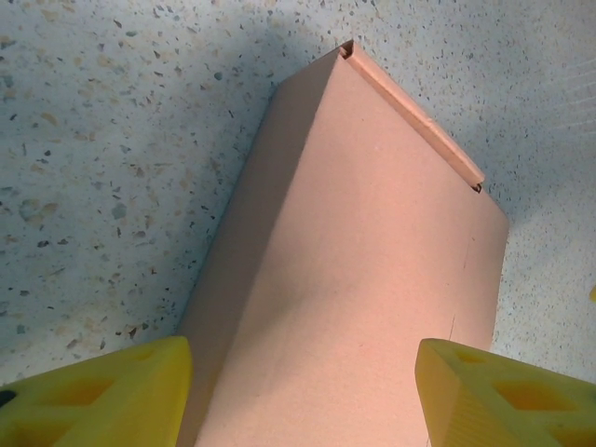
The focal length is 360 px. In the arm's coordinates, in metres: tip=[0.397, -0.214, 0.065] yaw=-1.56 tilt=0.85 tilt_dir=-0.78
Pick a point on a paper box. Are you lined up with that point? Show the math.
Paper box: pixel (358, 247)
Where the gripper would land, going straight down: (277, 346)
Offset right in the image ≈ 0.031 m
Offset up in the image ≈ 0.029 m
Image right, in the arm's axes = (cos(yaw), sin(yaw)) = (cos(-1.56), sin(-1.56)) = (0.011, -1.000)
Image up, in the arm's axes = (-sin(yaw), cos(yaw)) = (1.000, 0.011)
Move = offset right · image right + offset up · image up = 0.031 · (0.011, -1.000) + 0.029 · (1.000, 0.011) = (0.029, -0.031) m
Goal = tip + move = (0.397, -0.214) + (0.029, -0.031) = (0.426, -0.245) m
Distance to move = √(0.029² + (-0.031)²) = 0.042 m
Lined up (within 0.02 m)? 0.042 ≥ 0.02, so no
